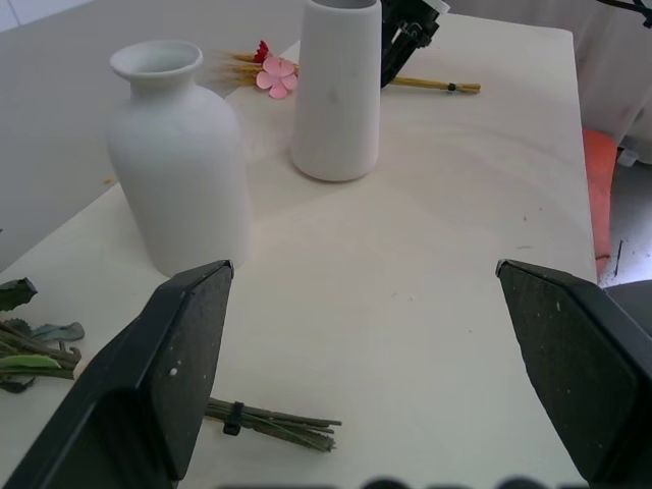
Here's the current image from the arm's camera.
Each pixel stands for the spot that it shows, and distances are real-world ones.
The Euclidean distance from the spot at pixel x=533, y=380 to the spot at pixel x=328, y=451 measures 138 mm.
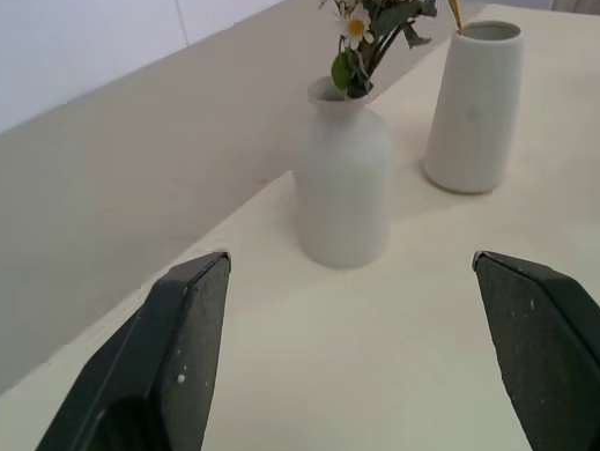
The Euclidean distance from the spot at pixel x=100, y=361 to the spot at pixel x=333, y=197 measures 267 mm.
